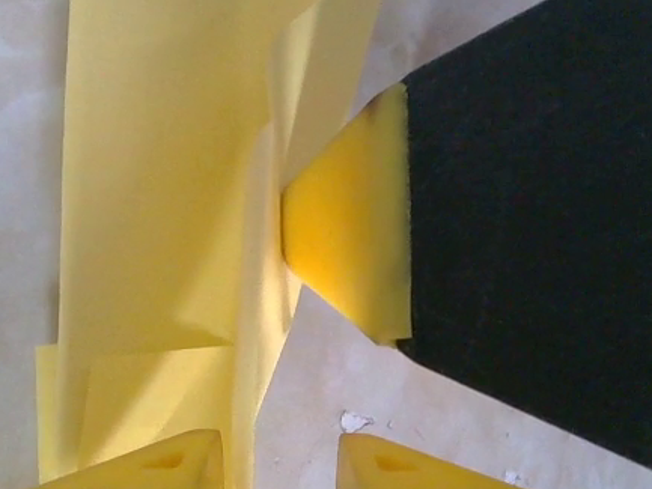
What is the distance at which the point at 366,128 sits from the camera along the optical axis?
8.4 cm

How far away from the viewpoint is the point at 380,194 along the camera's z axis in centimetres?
8.1

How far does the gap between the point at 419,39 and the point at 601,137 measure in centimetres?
13.1

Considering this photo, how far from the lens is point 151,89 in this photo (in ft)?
0.361

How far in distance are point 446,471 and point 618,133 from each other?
4.6 cm

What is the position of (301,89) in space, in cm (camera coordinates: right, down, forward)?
(-0.6, -3.7, 14.1)

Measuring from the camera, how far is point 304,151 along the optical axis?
5.46 inches

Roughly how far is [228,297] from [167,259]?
0.050 ft

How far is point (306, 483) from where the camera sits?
131 mm

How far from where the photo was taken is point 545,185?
6.5 cm

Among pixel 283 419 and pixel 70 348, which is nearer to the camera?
pixel 70 348

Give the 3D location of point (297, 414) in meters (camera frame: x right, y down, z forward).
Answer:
(-0.006, 0.038, 0.131)

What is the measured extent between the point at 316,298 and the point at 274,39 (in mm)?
60

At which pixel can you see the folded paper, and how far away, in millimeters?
(164,106), 112 millimeters

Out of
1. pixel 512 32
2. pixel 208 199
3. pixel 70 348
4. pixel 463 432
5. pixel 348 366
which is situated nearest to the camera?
pixel 512 32

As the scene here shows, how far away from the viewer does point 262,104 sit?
131mm

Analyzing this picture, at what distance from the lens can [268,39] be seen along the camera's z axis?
0.134 meters

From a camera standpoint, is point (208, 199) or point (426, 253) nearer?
point (426, 253)
